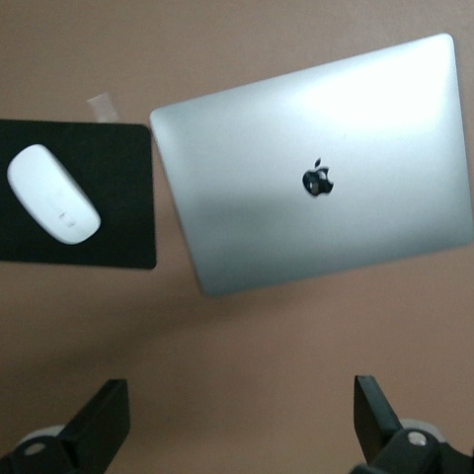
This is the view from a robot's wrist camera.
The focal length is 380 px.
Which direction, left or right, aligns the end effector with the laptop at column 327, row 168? right
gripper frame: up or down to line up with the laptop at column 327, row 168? up
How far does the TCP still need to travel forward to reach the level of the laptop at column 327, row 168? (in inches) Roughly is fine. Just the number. 10
